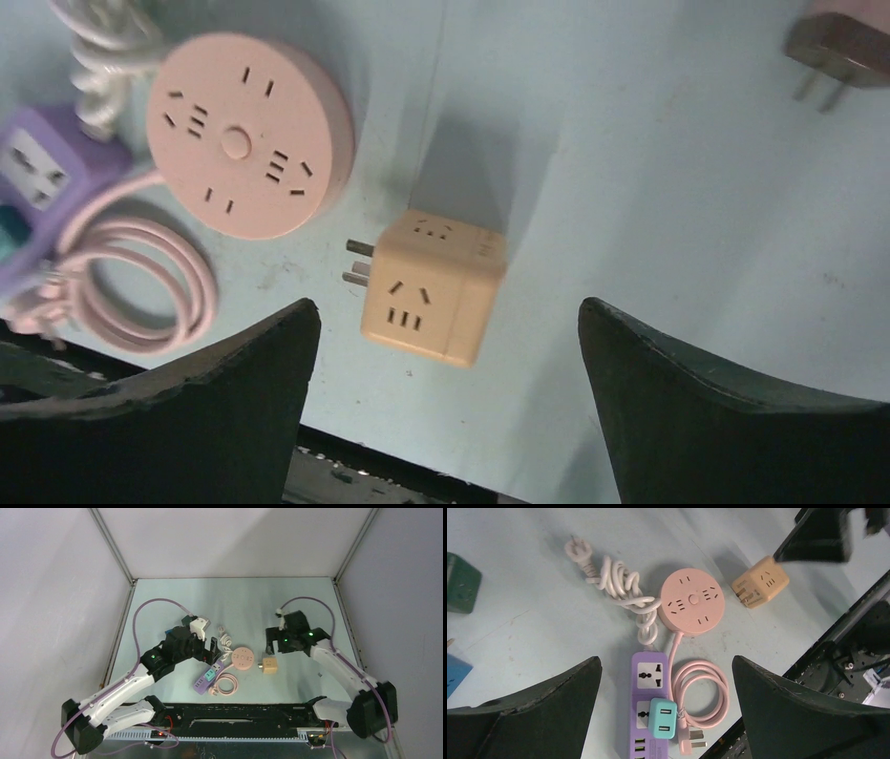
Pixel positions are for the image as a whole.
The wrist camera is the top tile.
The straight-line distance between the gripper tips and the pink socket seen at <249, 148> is 5 in.
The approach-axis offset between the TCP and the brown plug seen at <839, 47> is 3 in.
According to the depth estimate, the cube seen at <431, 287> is 8 in from the camera.
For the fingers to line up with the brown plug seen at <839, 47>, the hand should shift 6 in to the right.
